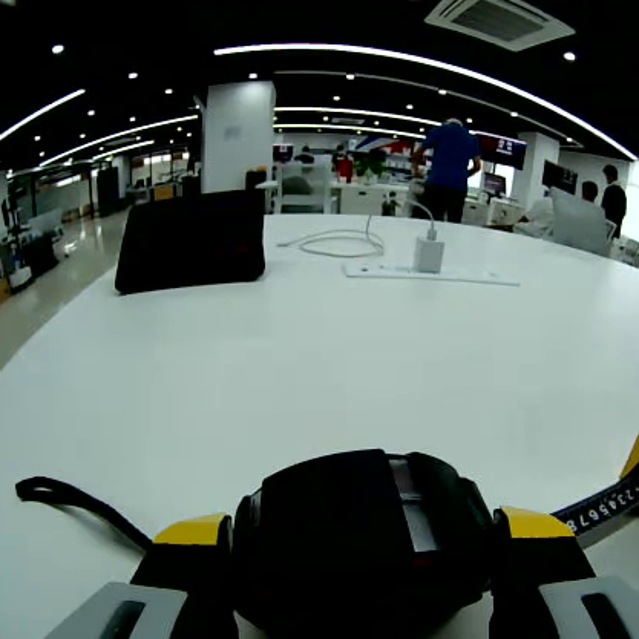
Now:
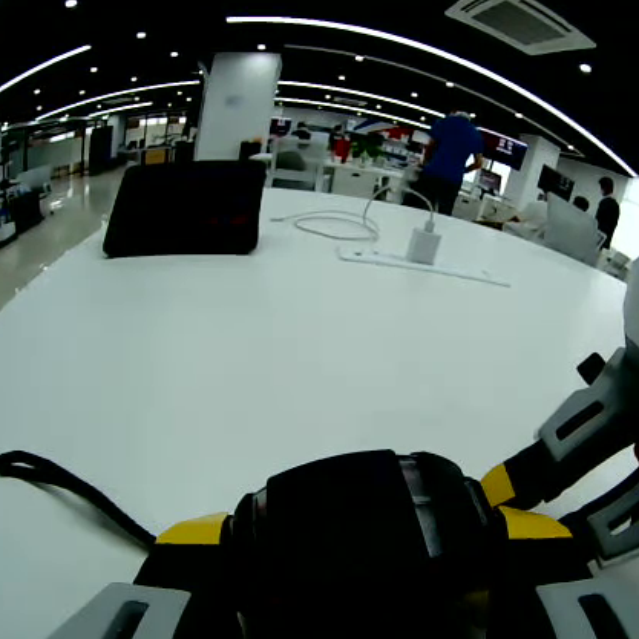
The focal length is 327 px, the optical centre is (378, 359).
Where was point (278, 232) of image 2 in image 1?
[284, 256]
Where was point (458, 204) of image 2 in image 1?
[467, 211]
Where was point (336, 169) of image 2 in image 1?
[342, 189]
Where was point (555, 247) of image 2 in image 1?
[566, 242]
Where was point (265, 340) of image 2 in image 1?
[274, 360]
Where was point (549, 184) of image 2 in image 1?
[553, 179]
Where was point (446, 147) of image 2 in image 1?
[444, 155]
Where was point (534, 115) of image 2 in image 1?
[528, 112]
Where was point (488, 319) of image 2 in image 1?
[498, 319]
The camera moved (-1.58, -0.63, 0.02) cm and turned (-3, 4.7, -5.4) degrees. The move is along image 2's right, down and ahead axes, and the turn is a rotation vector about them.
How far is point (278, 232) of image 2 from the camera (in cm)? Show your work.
In image 1: (284, 256)
Lens distortion: too large to triangulate
Estimated depth ≈ 49.4 cm
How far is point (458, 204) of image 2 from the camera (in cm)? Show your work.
In image 1: (467, 211)
Lens distortion: too large to triangulate
Estimated depth ≈ 332.5 cm
